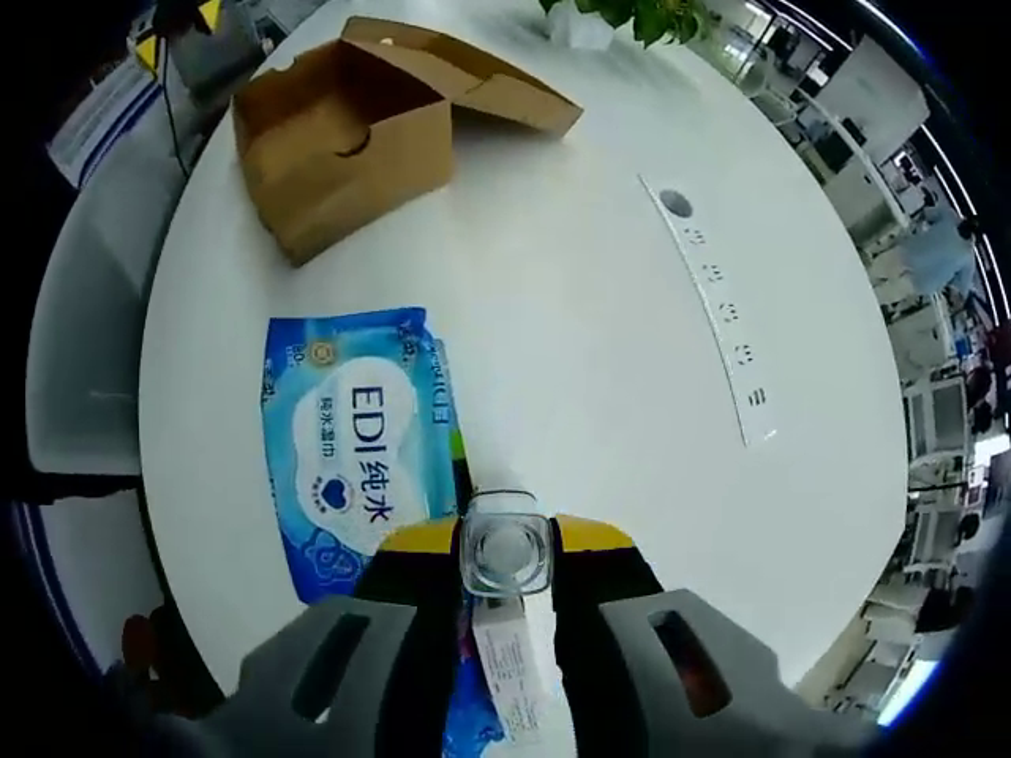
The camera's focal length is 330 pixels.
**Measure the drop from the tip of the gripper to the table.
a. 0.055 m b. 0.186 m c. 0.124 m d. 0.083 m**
d.

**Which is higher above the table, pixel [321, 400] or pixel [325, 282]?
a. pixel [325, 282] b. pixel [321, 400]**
b.

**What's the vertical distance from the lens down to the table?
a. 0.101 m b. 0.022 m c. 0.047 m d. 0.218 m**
d.

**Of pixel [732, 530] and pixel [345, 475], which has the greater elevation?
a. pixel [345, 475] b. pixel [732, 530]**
a.

